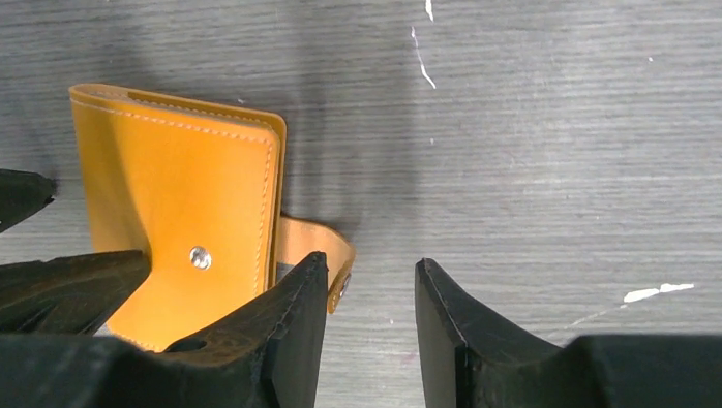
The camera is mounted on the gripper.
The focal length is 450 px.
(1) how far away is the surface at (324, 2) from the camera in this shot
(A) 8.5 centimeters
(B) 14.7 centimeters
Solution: B
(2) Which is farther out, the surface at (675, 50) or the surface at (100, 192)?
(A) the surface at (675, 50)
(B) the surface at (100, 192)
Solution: B
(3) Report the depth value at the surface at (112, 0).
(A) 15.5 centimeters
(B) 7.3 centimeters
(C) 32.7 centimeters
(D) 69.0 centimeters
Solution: A
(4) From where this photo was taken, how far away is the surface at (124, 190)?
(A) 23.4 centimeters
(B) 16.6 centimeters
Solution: B
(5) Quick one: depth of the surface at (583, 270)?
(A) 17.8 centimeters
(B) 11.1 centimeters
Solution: A
